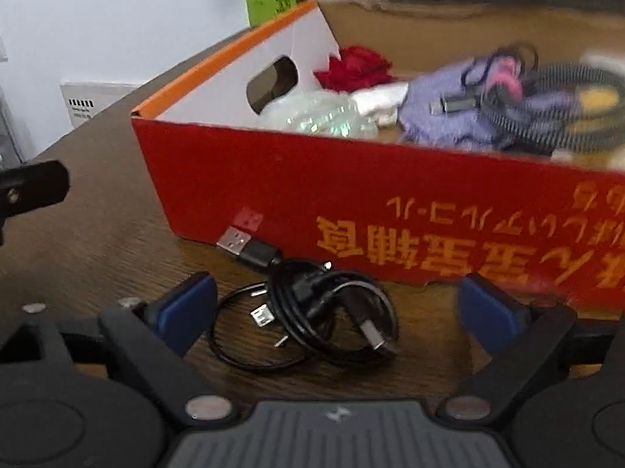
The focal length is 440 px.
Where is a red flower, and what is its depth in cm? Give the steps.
Position in the image: (357, 68)
Endpoints: (315, 75), (388, 61)
Size in pixels = √((388 − 315)² + (75 − 61)²) = 74 px
True size ≈ 5.5 cm
Depth = focal length × true size ÷ size in pixels = 440 × 5.5 ÷ 74 = 32.7 cm
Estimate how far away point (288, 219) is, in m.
0.177
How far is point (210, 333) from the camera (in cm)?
16.3
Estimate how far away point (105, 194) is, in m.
0.263
